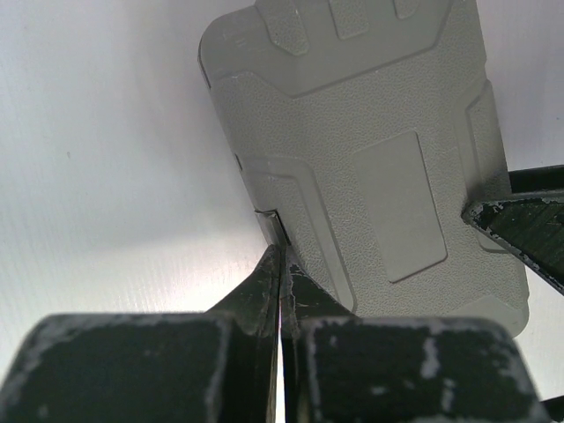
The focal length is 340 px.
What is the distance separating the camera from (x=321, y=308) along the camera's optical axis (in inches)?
3.23

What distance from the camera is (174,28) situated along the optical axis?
16.1cm

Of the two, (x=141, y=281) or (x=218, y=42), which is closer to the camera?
(x=218, y=42)

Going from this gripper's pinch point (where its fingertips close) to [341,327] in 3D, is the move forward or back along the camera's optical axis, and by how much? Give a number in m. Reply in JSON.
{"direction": "back", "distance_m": 0.116}

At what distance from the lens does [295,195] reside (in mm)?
147

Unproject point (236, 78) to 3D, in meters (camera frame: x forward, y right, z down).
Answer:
(0.138, -0.019, -0.054)

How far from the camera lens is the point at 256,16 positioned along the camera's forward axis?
0.135 metres

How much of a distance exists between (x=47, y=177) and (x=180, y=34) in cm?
9.4

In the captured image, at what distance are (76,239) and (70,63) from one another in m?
0.084

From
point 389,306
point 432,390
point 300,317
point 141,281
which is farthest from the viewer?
point 141,281

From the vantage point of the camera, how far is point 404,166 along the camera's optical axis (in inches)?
5.72

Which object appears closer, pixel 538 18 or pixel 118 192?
pixel 118 192

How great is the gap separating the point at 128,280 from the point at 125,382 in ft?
0.549

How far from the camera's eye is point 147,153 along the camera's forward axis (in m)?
0.170

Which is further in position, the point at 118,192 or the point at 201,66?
the point at 118,192

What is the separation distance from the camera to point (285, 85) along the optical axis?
13.7 cm

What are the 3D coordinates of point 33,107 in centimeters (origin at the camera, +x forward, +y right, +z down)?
(15.6, -11.6, -4.8)

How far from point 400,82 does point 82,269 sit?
17.7cm

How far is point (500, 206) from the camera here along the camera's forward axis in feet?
0.526

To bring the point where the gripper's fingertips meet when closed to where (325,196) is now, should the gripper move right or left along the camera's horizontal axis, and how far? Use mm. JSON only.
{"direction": "right", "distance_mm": 20}

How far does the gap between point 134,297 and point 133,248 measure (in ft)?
0.091

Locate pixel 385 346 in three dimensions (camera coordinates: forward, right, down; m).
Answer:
(0.032, 0.010, 0.013)

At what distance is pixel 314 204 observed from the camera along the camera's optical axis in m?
0.148

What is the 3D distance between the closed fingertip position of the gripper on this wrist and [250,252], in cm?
4.5

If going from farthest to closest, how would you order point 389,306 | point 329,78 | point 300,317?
point 389,306
point 329,78
point 300,317

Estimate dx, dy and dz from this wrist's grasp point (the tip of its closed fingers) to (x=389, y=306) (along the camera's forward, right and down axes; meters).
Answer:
(0.009, 0.051, 0.025)

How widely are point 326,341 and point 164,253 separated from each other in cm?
16.4
